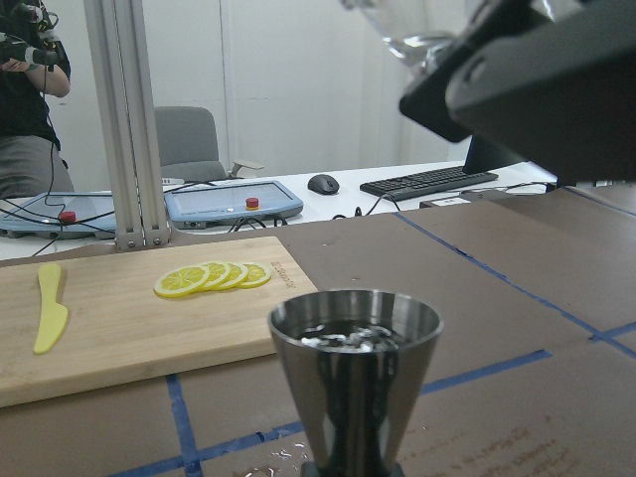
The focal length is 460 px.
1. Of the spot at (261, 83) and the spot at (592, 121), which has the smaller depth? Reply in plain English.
Looks like the spot at (592, 121).
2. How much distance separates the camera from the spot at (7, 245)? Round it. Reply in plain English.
Estimated at 88 cm.
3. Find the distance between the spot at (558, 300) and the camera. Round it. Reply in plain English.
The spot at (558, 300) sits about 52 cm away.
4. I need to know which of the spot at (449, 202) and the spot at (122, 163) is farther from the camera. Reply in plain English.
The spot at (449, 202) is the farther one.
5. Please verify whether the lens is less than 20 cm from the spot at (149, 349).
no
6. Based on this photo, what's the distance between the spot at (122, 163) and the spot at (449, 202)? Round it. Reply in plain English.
That's roughly 66 cm.
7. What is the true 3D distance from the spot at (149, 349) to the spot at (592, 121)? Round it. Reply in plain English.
~39 cm
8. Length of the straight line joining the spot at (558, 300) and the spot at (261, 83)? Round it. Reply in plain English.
I'd say 228 cm.
